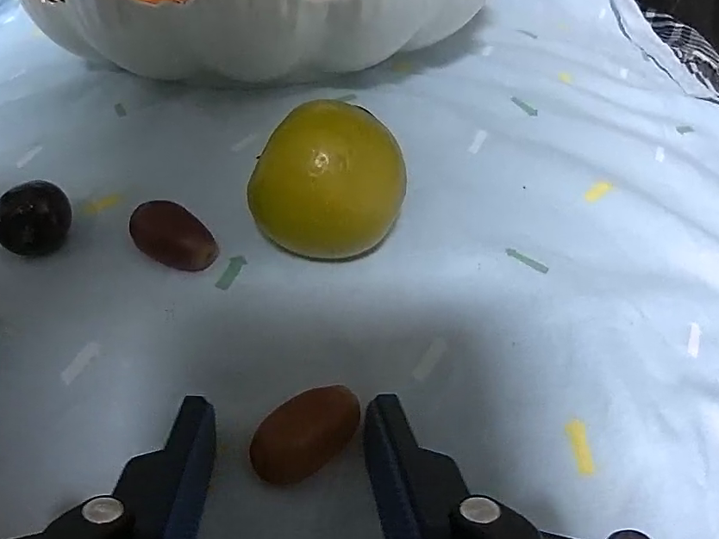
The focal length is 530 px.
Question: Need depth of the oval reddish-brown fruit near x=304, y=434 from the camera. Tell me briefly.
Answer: Around 11.5 cm.

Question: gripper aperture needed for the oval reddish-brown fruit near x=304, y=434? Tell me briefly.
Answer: Approximately 1.8 cm.

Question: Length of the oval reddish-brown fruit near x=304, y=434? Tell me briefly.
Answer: Probably 3.0 cm.

